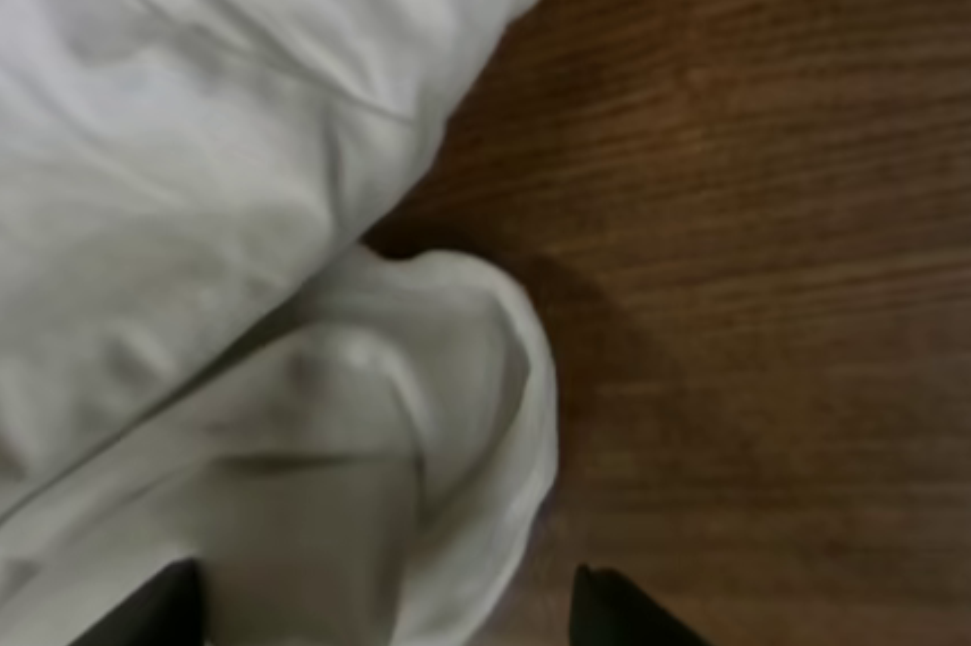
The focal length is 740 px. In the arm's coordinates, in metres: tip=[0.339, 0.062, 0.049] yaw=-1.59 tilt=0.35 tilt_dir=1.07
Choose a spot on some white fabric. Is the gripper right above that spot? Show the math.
White fabric: at (51, 209)
Going straight down, the gripper lands at: (478, 455)
Error right in the picture ≈ -0.103 m
Error up in the picture ≈ 0.040 m
Picture right, in the arm's axes = (cos(yaw), sin(yaw)) = (cos(-1.59), sin(-1.59)) = (-0.019, -1.000)
Picture up, in the arm's axes = (-sin(yaw), cos(yaw)) = (1.000, -0.019)
Move = error right * picture right + error up * picture up = -0.103 * (-0.019, -1.000) + 0.040 * (1.000, -0.019) = (0.042, 0.102) m
New position = tip + move = (0.339, 0.062) + (0.042, 0.102) = (0.381, 0.164) m
Length of the move = sqrt(0.042^2 + 0.102^2) = 0.110 m
Lined up (within 0.02 m)? 0.110 >= 0.02, so no
